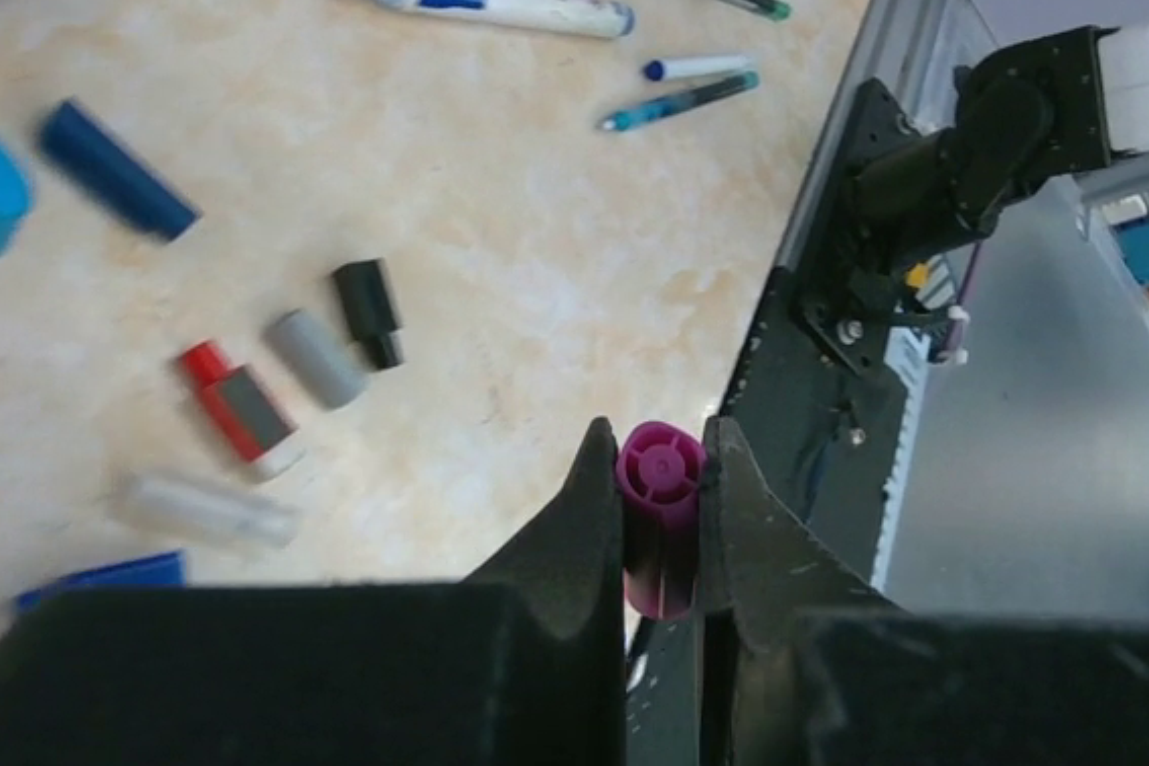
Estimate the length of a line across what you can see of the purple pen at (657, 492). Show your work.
Real size ≈ 3.0 cm
Edges: (650, 616), (661, 424)
Size in the image = √((661 − 650)² + (616 − 424)²) = 192 px
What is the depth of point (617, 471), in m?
0.119
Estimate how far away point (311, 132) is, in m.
0.276
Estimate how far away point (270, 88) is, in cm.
27.0
